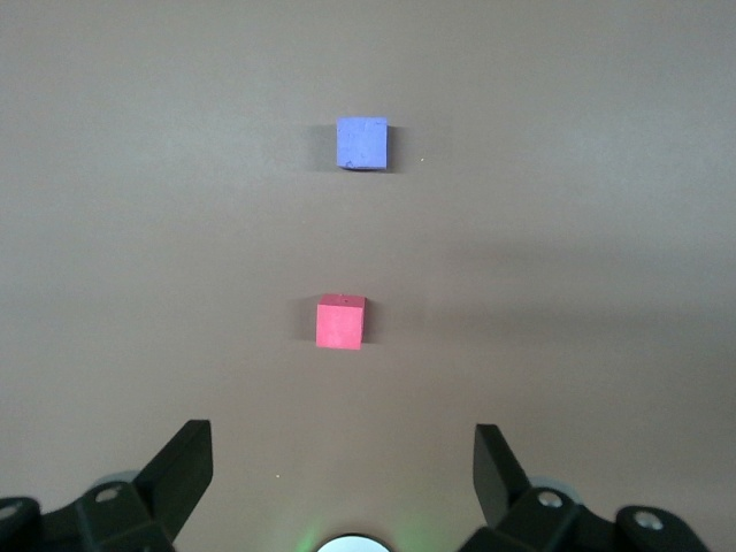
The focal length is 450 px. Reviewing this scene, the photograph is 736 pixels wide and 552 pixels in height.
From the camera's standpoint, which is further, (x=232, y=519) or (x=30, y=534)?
(x=232, y=519)

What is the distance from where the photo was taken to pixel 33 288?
65.2cm

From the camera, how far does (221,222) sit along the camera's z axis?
2.056 ft

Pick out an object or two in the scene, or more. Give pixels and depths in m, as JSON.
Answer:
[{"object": "red block", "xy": [340, 321], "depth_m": 0.590}, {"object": "purple block", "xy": [362, 144], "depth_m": 0.546}]

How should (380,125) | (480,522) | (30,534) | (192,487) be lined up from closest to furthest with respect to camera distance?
(30,534) < (192,487) < (380,125) < (480,522)

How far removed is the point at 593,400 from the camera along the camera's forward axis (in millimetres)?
664

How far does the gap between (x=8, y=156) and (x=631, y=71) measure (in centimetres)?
85.0

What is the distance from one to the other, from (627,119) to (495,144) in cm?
17.6

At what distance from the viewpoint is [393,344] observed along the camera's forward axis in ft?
2.15

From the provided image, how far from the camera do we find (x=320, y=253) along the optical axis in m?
0.63

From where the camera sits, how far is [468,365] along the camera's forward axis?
2.159 feet

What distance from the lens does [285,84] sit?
588mm

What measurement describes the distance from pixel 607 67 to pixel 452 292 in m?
0.36

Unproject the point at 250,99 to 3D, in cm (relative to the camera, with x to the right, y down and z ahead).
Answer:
(-16.2, -24.3, 59.3)

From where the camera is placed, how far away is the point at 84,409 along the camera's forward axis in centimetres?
69.0

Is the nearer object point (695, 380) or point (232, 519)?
point (695, 380)

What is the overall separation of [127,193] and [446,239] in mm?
453

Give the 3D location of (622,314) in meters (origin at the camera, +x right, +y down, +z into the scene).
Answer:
(0.361, 0.048, 0.637)
